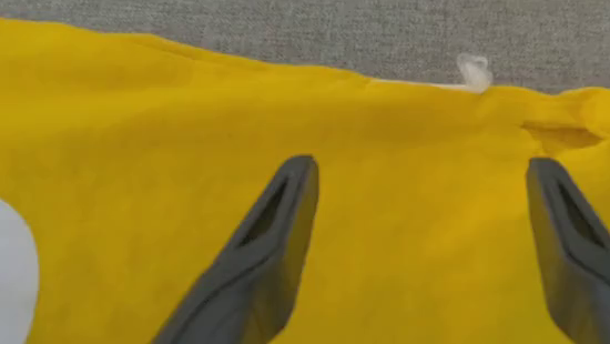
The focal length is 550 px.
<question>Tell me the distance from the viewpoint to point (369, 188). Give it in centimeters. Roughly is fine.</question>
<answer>About 13 centimeters.</answer>
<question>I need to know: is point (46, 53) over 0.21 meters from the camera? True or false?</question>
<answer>False.</answer>
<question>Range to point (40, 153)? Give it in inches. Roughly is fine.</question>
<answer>About 6 inches.</answer>
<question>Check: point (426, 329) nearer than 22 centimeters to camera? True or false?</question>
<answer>True.</answer>
